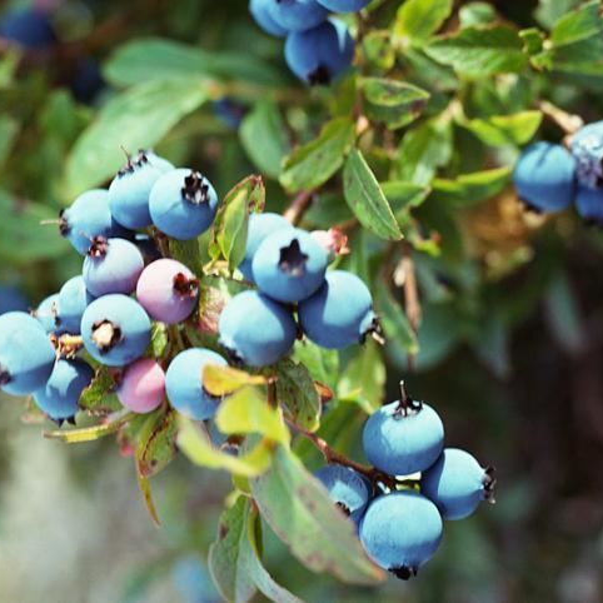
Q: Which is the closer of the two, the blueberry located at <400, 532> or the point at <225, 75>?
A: the blueberry located at <400, 532>
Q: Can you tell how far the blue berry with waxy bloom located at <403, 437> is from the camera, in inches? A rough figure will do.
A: 7 inches
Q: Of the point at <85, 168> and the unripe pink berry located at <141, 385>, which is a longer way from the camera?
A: the point at <85, 168>
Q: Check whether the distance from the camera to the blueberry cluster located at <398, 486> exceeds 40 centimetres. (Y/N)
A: N
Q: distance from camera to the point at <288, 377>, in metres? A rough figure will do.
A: 0.18 metres
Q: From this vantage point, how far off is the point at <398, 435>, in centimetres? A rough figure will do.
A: 18 centimetres
